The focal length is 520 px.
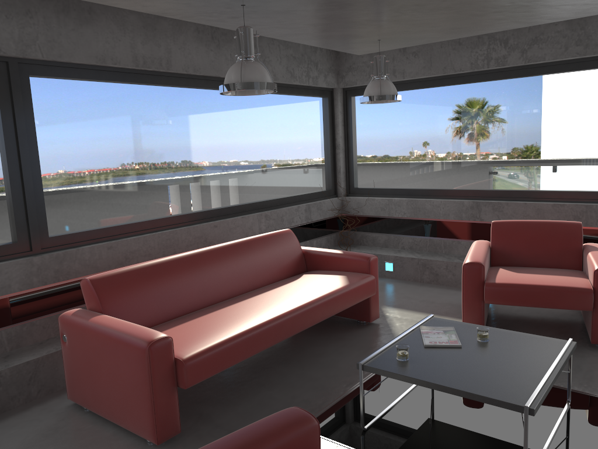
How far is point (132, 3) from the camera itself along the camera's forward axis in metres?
3.24

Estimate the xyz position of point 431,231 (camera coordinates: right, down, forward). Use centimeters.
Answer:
(167, 9, 651)

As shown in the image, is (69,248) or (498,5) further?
(69,248)

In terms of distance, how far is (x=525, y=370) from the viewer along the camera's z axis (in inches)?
113

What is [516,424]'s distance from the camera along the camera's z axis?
3.12 m

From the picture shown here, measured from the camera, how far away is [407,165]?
22.3 feet

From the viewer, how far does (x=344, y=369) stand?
397 cm

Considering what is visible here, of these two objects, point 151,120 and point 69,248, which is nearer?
point 69,248

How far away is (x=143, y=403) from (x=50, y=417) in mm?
929

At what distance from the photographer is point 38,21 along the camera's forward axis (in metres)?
3.90

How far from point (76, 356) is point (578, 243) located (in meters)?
4.31

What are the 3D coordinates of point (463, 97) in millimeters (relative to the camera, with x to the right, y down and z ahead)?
(1971, -1516, 6209)

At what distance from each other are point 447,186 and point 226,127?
284cm

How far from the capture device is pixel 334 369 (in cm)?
398

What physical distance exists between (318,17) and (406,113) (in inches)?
122

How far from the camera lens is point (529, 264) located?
4.89 meters

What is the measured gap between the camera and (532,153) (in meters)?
5.82

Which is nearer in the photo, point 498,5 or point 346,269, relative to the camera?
point 498,5

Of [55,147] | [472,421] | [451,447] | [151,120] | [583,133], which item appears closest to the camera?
[451,447]

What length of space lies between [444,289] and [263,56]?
3.36 metres

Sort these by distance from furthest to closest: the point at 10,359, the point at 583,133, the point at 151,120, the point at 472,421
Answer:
the point at 583,133
the point at 151,120
the point at 10,359
the point at 472,421

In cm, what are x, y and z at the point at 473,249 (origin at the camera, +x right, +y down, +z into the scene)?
(164, 23, 485)

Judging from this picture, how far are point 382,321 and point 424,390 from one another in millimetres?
1430
